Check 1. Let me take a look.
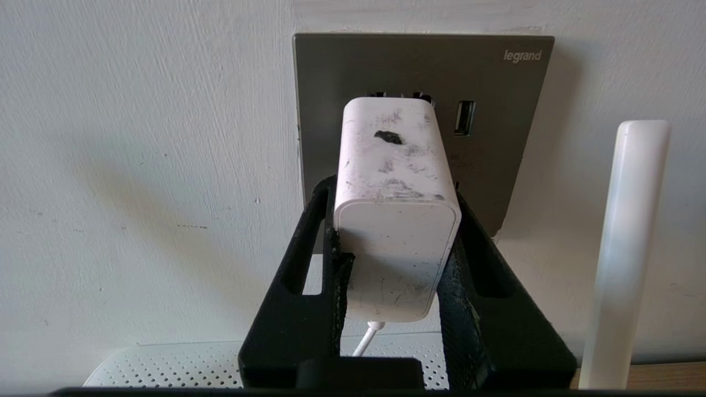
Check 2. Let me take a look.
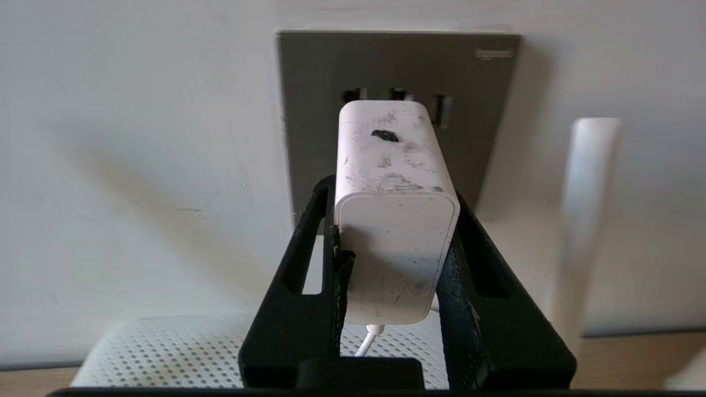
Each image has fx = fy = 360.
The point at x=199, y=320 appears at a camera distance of 20.6 centimetres.
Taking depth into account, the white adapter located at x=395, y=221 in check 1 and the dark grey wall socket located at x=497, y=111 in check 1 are 7.2 centimetres apart.
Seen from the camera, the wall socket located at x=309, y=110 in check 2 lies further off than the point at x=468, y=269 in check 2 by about 5.5 centimetres.
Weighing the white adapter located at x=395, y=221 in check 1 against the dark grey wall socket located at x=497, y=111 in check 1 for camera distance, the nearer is the white adapter.
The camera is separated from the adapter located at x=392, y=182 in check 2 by 8.8 centimetres.
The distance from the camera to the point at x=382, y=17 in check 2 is 13.0 centimetres.
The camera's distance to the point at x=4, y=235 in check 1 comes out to 15.4 centimetres.
